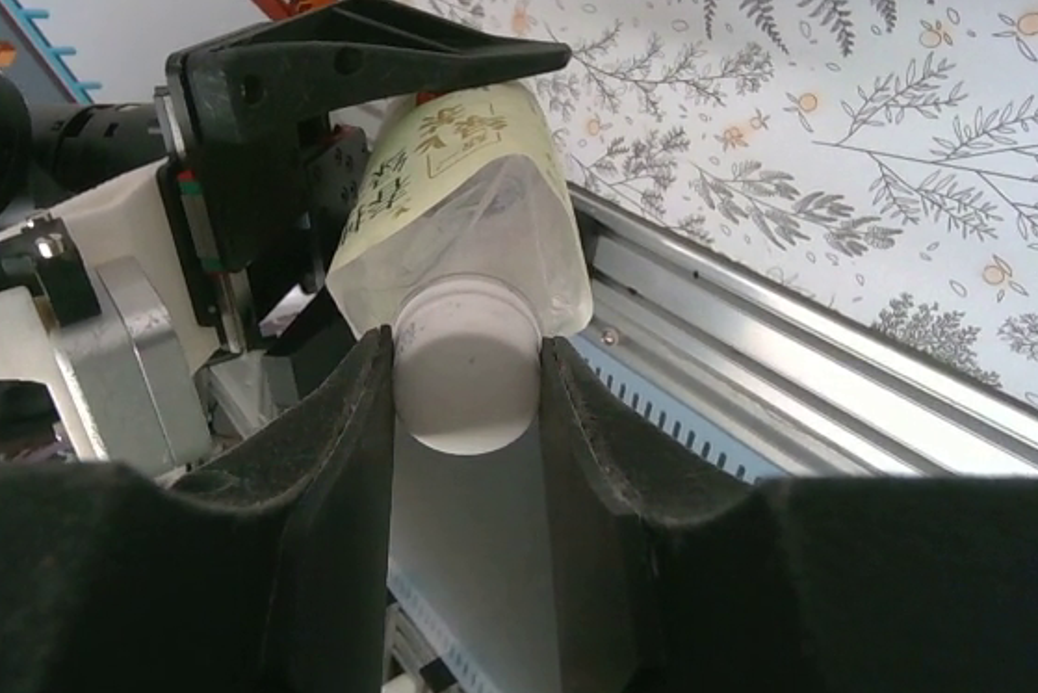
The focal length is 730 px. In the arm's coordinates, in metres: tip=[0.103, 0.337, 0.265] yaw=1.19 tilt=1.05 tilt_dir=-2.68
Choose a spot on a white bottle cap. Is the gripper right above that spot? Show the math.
White bottle cap: at (468, 352)
Going straight down, the gripper lands at: (963, 210)
Error right in the image ≈ 0.012 m (measured in the arm's xy plane; from this camera angle, the point appears left of the landing spot)
Error up in the image ≈ 0.005 m (measured in the arm's xy plane; from this camera angle, the point appears below the landing spot)
Image right, in the arm's axes = (cos(yaw), sin(yaw)) = (cos(1.19), sin(1.19)) = (0.372, 0.928)
Image up, in the arm's axes = (-sin(yaw), cos(yaw)) = (-0.928, 0.372)
Move = error right · image right + error up · image up = 0.012 · (0.372, 0.928) + 0.005 · (-0.928, 0.372) = (0.000, 0.013) m
New position = tip + move = (0.103, 0.337) + (0.000, 0.013) = (0.103, 0.350) m
Length of the move = √(0.000² + 0.013²) = 0.013 m
Lined up (within 0.02 m)? 0.013 < 0.02, so yes
